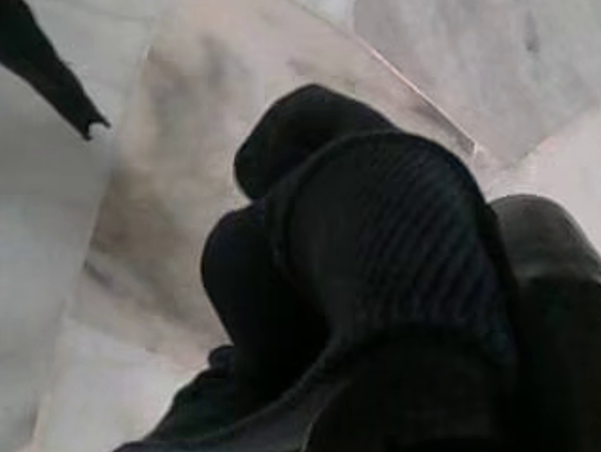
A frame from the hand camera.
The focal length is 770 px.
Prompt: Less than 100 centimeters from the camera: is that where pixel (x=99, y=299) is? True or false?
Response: True

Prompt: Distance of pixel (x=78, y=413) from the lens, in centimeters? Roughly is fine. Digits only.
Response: 64

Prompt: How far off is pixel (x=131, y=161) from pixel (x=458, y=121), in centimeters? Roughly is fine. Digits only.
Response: 30

